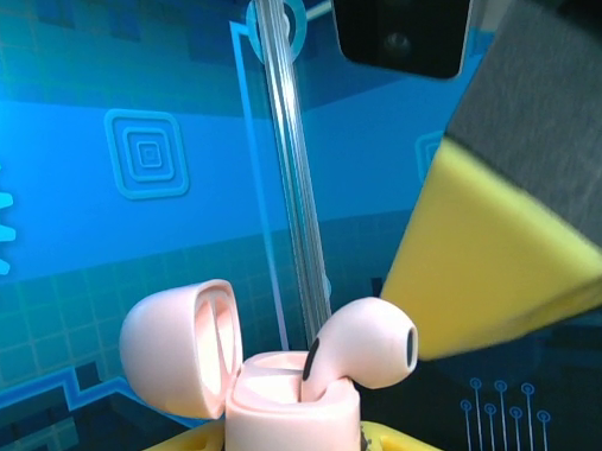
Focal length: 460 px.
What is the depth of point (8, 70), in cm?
49.0
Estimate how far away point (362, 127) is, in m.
0.734
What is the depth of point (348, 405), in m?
0.066
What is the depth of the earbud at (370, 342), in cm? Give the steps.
True size ≈ 1.9 cm
Edge pixels: (307, 355), (417, 334)
Apparent size = √((417 − 307)² + (355 − 334)²) = 112 px
Distance = focal length × true size ÷ apparent size = 460 × 1.9 ÷ 112 = 7.8 cm
